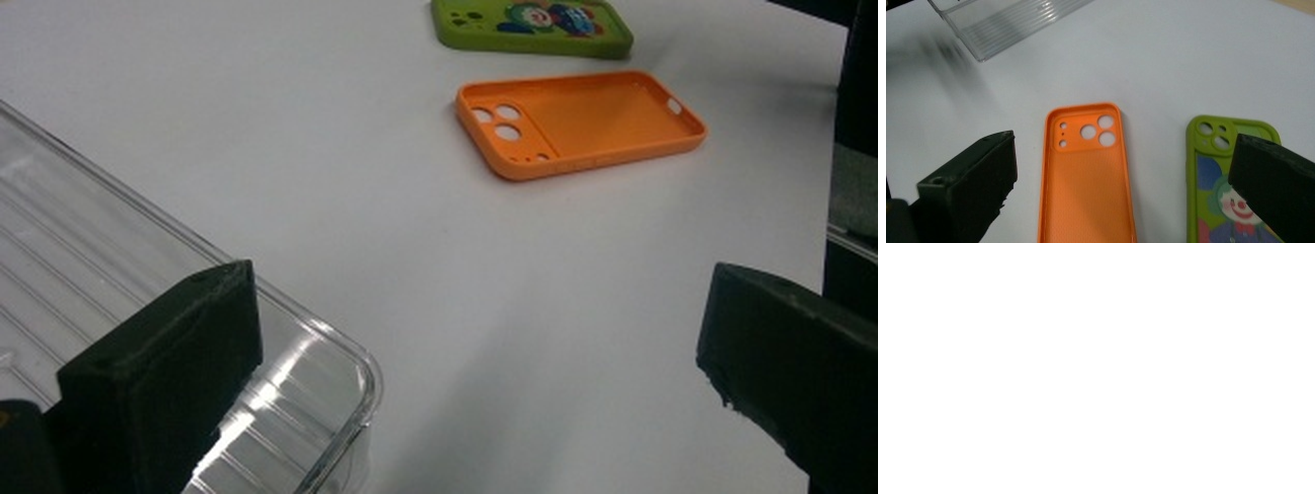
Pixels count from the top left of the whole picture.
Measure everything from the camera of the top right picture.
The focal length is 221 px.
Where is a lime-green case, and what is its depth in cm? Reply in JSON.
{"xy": [1218, 186], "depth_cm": 17.3}
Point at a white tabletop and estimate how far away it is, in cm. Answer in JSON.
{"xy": [1189, 61], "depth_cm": 26.0}
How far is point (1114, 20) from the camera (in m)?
0.32
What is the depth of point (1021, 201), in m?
0.20
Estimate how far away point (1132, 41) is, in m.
0.29
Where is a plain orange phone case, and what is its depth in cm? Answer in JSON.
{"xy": [1086, 177], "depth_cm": 19.8}
